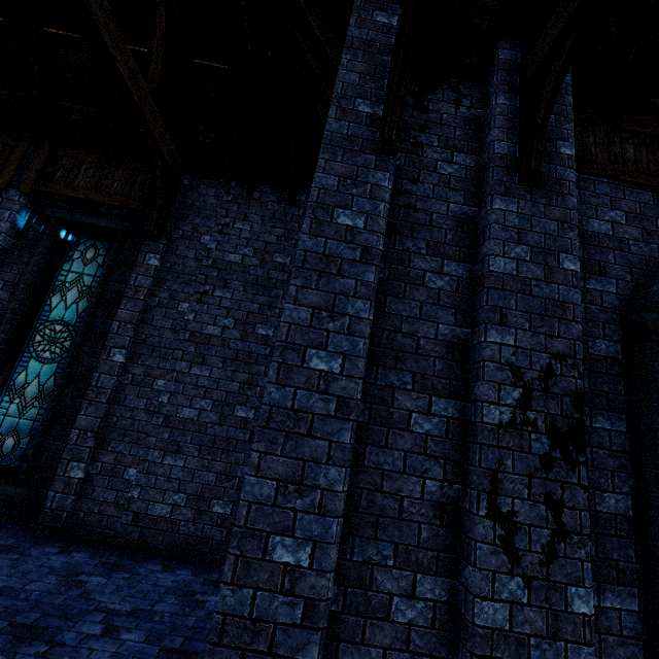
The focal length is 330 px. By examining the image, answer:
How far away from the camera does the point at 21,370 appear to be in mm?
6215

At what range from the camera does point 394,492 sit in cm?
295

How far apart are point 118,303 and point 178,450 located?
3121 millimetres

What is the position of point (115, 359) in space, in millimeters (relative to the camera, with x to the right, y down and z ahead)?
(-3830, 544, 5906)

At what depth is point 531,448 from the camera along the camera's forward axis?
2.86 meters

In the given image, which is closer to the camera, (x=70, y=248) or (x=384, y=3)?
(x=384, y=3)

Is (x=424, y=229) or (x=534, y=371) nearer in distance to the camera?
(x=534, y=371)

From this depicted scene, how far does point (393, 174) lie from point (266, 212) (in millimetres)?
3843

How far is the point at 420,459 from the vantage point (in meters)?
3.04

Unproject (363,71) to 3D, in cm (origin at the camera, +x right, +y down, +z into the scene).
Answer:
(41, -305, 390)

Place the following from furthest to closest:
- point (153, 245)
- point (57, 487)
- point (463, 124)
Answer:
point (153, 245), point (57, 487), point (463, 124)

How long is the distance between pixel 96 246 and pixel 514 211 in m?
7.76

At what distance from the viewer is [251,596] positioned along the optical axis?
2.42m

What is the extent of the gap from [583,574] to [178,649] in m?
3.83

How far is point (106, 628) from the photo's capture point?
11.2ft

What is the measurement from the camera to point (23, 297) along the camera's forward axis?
20.7ft

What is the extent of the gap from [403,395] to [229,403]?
3777mm

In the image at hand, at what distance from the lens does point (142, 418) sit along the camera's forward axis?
18.8ft

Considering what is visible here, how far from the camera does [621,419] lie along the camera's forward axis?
3291 millimetres

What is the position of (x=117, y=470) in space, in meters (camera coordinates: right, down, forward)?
(-3.53, 2.34, 5.50)

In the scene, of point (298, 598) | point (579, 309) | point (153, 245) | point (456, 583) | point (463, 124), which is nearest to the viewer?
point (298, 598)

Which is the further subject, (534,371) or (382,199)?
(382,199)

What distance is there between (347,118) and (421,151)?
0.99 m
